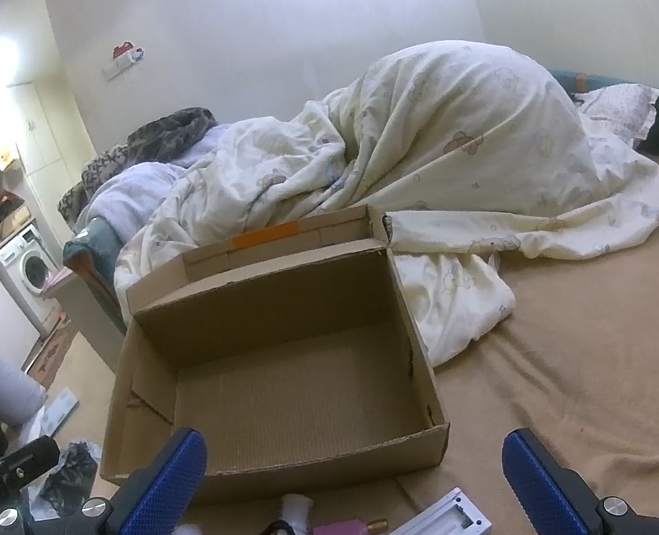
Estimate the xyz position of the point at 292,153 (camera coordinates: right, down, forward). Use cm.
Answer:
(-7.1, -21.6, 64.6)

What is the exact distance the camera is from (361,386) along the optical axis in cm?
34.3

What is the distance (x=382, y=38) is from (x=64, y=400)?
7.617ft

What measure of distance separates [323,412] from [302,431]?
0.029 m

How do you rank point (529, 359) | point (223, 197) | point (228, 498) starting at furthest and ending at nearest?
1. point (223, 197)
2. point (529, 359)
3. point (228, 498)

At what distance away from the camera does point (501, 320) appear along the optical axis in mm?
364

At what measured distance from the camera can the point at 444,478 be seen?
24.2cm

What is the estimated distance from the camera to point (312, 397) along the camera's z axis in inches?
13.62

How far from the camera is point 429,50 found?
20.19 inches

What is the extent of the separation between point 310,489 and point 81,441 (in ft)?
4.081

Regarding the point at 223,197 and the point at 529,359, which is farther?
the point at 223,197

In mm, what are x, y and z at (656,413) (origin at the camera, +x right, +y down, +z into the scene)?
(297, 116, 199)

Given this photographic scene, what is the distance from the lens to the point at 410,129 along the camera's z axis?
0.518m

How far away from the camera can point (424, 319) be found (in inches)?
15.39

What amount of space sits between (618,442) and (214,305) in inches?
16.00

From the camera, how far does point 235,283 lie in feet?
1.114

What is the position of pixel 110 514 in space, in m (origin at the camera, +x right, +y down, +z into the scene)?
(-0.054, 0.054, 0.056)

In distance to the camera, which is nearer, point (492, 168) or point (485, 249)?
point (485, 249)

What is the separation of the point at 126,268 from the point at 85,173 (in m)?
0.680

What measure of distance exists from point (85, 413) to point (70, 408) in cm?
14.8

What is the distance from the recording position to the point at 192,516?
26.4 centimetres

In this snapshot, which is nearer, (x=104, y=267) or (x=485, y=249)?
(x=485, y=249)

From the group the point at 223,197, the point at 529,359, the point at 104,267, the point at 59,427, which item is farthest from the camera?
the point at 59,427
